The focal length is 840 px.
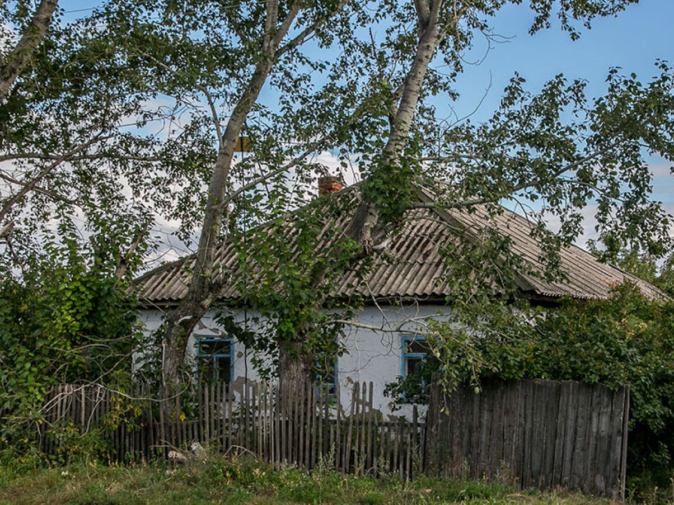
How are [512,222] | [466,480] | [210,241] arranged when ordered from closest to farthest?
[466,480] → [210,241] → [512,222]

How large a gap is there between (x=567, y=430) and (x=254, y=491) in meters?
3.80

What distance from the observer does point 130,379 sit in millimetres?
12046

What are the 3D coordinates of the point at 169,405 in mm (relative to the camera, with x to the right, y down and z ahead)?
(-2373, 2165, 11993)

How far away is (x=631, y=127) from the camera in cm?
1098

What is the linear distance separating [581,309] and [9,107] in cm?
1009

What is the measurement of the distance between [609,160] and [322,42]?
18.1 ft

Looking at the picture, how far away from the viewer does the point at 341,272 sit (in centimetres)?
1180

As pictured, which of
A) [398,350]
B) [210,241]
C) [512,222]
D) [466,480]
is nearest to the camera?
[466,480]

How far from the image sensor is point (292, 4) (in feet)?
44.3

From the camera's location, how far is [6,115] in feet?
47.5

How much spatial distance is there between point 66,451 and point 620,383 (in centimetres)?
737

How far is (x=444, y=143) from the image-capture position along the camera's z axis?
39.5 ft

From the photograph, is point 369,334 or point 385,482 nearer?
point 385,482

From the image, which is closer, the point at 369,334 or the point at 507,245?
the point at 507,245

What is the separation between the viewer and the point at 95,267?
12718 millimetres

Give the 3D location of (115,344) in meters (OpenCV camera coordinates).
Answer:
(-3.34, 1.39, 12.77)

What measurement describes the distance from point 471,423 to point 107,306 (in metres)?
5.70

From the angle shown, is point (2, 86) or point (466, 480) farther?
point (2, 86)

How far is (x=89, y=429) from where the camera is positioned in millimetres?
11823

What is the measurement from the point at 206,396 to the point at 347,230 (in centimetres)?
307

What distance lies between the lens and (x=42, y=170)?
14.3 metres

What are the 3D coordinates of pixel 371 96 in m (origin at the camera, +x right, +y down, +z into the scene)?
(0.49, -2.23, 11.98)
